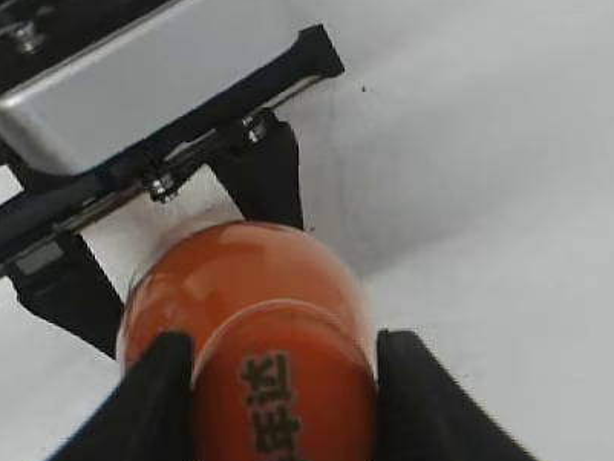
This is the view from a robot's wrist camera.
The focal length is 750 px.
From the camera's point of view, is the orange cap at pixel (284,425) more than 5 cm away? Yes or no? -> Yes.
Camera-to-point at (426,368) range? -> Approximately 10.3 cm.
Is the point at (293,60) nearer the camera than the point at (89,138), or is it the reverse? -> The point at (89,138).
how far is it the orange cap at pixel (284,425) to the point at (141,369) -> Approximately 2.2 cm.
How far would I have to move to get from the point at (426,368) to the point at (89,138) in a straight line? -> Approximately 9.0 cm.
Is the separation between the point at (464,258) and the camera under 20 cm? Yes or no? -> No.
